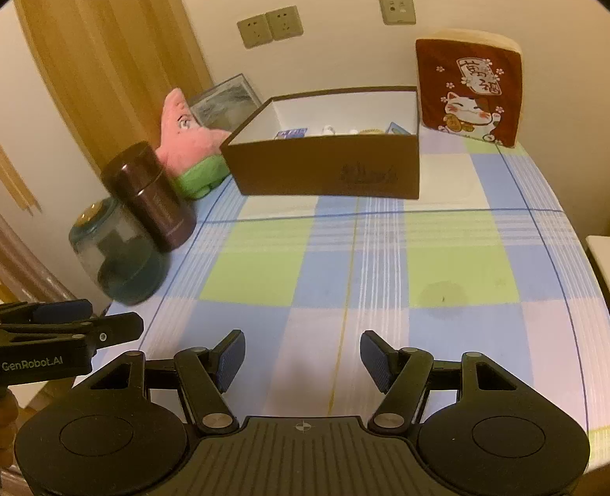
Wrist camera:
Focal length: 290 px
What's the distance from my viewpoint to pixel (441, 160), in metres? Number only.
0.508
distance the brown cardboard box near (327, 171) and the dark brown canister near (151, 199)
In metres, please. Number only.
0.296
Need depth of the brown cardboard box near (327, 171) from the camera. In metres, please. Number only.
0.465
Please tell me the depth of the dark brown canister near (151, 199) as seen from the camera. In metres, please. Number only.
0.438
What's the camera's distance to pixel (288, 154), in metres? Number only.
0.462
